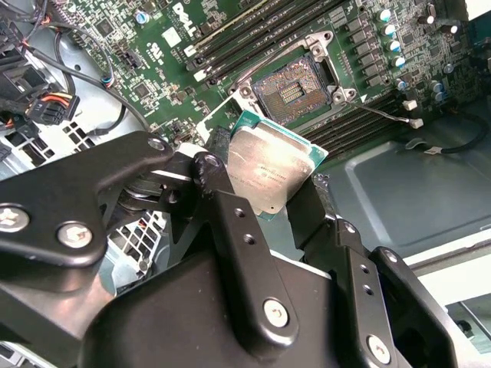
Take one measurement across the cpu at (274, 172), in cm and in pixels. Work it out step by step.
Physical size: about 4.0 cm
Opposite edges: (229, 147), (300, 187)
Apparent size = sqrt((300 - 229)^2 + (187 - 147)^2) = 81 px
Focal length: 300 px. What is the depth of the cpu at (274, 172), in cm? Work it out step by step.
Depth = focal length * physical size / apparent size = 300 * 4.0 / 81 = 14.8 cm
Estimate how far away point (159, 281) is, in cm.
6.6
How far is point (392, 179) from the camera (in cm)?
26.6
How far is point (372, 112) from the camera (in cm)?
28.8
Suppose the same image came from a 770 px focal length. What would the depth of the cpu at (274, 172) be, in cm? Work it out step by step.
Depth = focal length * physical size / apparent size = 770 * 4.0 / 81 = 38.0 cm
